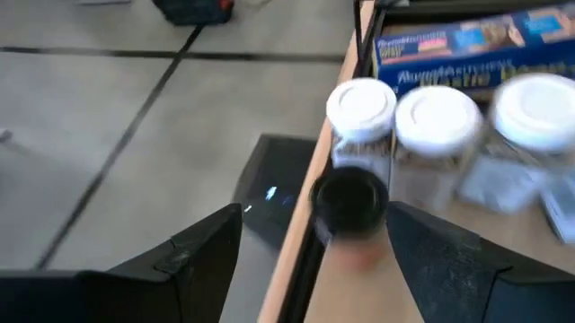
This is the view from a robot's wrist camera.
forward gap from the jaw tips along the gripper's pointing direction to the black lid at pixel x=350, y=196 (cm):
5.2
gripper lateral delta to the black lid at pixel x=350, y=196 (cm; use signs: + is right):
2.5
